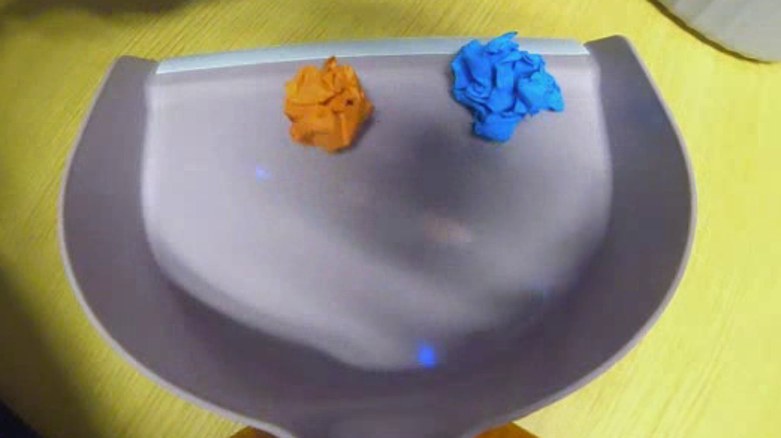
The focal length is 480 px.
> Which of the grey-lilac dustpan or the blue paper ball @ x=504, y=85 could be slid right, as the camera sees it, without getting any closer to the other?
the blue paper ball
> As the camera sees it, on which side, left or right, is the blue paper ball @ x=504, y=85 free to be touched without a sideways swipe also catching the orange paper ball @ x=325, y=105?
right
